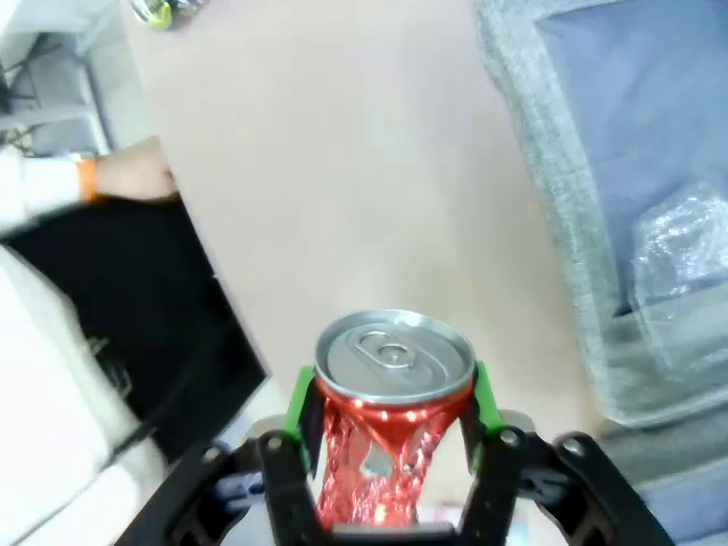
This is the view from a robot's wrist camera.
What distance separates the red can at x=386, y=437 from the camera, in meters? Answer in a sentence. The distance between the lens and the red can at x=386, y=437 is 0.121m.
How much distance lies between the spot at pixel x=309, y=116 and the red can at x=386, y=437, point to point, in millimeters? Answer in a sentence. The red can at x=386, y=437 lies at a distance from the spot at pixel x=309, y=116 of about 240mm.
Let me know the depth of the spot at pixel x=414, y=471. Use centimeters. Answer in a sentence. Relative to the camera, the spot at pixel x=414, y=471 sits at a depth of 13.0cm.
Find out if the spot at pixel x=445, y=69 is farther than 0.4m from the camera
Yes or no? no
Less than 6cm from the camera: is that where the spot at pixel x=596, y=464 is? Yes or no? no
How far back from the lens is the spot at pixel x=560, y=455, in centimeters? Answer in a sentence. In camera coordinates, the spot at pixel x=560, y=455 has a depth of 9.3cm.
